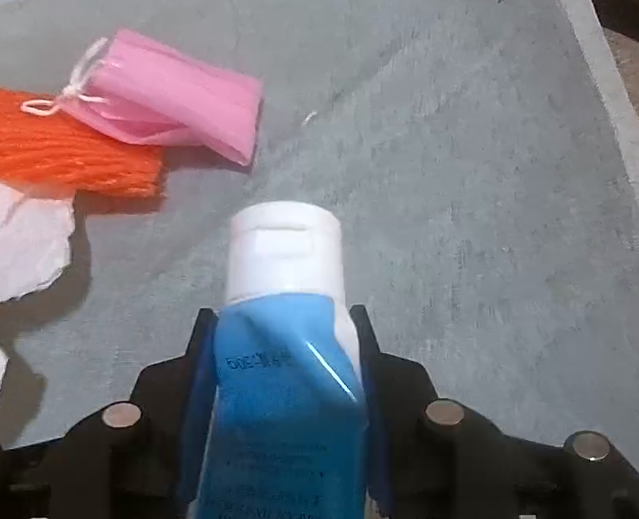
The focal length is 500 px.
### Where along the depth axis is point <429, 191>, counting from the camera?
0.187 metres

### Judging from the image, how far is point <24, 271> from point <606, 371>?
0.197 metres

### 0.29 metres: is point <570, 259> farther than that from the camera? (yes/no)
No

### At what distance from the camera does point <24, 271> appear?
0.159 metres

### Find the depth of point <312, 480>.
0.084 metres

